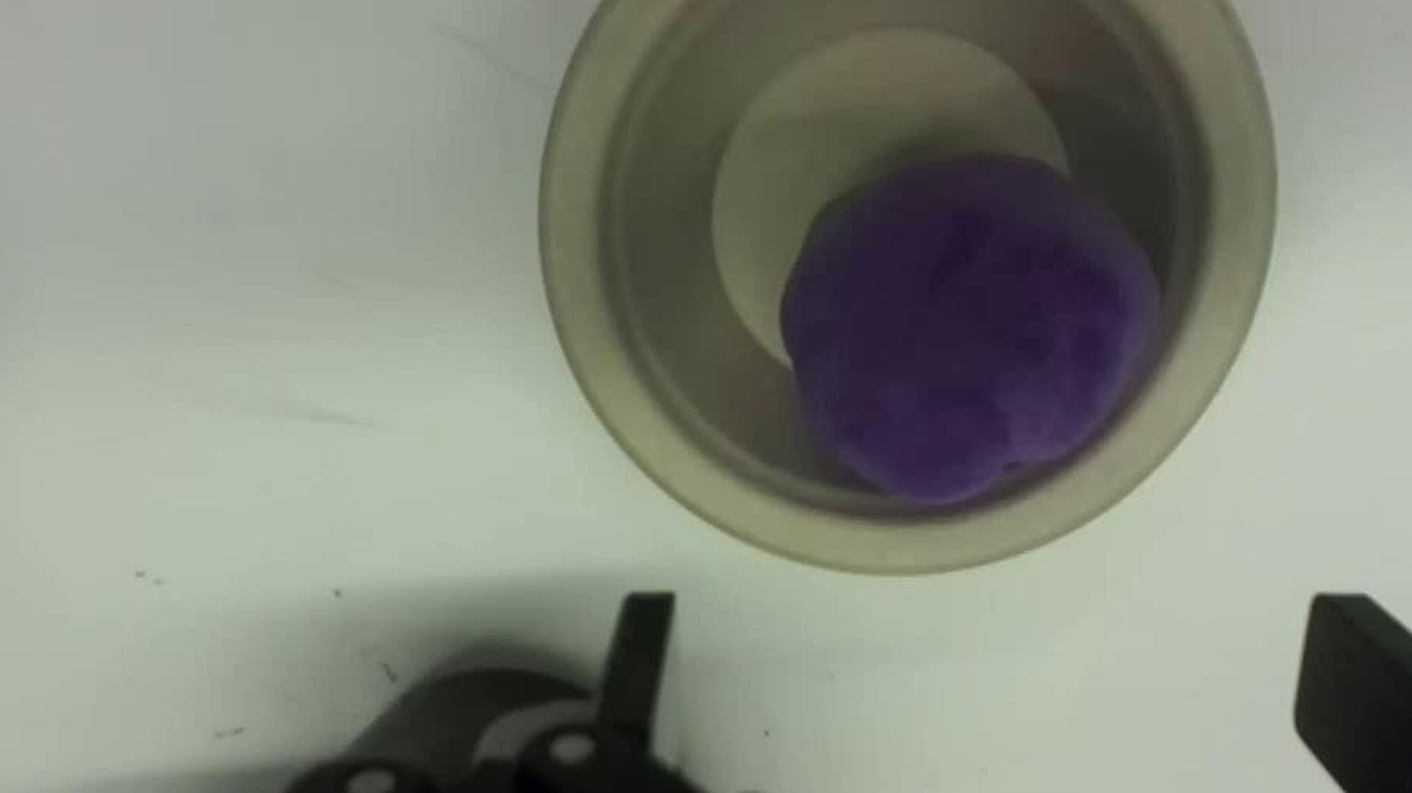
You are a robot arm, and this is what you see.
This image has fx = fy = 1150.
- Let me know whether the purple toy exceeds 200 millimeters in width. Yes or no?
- No
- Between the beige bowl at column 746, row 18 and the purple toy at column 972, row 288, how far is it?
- 94 millimeters
